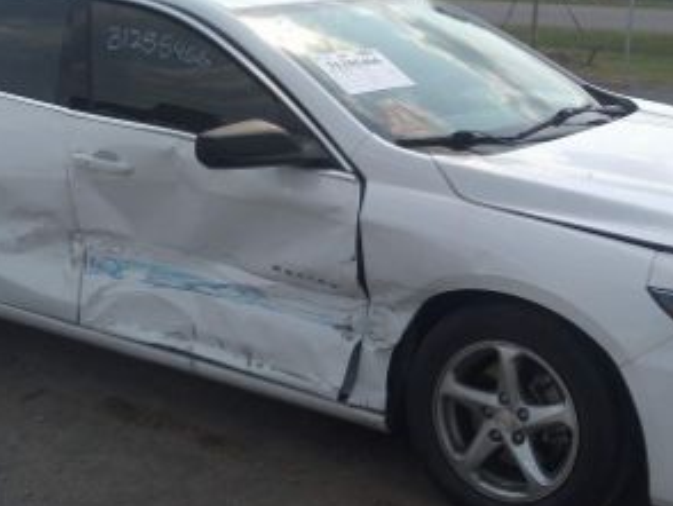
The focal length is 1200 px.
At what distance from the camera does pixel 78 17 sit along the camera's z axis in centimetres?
464

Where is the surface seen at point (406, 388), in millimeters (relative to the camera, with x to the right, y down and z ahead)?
(220, 425, 3769)

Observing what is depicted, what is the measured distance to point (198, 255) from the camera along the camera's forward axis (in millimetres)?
4199

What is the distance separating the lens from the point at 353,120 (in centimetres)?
388

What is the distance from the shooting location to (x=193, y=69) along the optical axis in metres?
4.26

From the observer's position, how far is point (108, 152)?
4.38 metres

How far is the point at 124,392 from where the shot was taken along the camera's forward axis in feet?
15.8

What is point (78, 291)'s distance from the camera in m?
4.57

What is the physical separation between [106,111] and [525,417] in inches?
77.1

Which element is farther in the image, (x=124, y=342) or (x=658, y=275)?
(x=124, y=342)

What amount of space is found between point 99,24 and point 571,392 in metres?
2.33

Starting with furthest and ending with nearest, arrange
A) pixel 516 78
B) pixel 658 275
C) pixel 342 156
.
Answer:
1. pixel 516 78
2. pixel 342 156
3. pixel 658 275

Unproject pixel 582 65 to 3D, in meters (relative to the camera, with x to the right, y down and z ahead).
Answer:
(3.04, -2.31, 14.77)

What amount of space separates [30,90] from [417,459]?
2056 millimetres

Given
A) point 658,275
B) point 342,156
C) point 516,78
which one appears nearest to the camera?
point 658,275

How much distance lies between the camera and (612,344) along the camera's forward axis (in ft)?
10.8

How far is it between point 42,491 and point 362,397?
113 centimetres

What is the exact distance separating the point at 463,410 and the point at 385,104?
1.06m

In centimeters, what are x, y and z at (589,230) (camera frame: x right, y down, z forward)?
(72, -6, 338)

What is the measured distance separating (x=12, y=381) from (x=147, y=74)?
144 cm

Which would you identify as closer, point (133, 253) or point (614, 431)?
point (614, 431)

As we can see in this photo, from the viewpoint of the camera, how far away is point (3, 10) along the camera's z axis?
4937 millimetres
